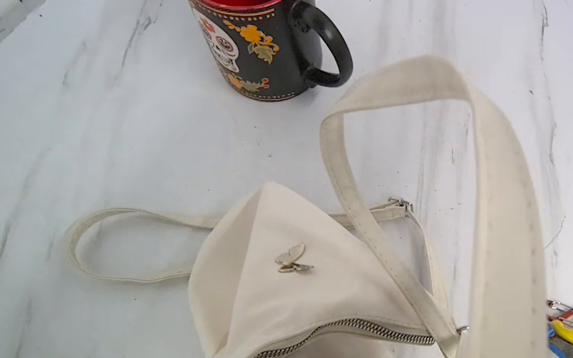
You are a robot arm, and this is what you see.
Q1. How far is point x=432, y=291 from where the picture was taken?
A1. Point x=432, y=291 sits about 363 millimeters away.

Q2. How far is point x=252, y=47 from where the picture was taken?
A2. Point x=252, y=47 sits about 414 millimeters away.

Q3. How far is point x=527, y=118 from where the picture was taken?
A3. Point x=527, y=118 sits about 431 millimeters away.

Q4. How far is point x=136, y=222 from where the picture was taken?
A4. Point x=136, y=222 sits about 442 millimeters away.

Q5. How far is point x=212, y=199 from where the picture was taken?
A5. Point x=212, y=199 sits about 441 millimeters away.

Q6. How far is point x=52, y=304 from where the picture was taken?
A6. Point x=52, y=304 sits about 421 millimeters away.

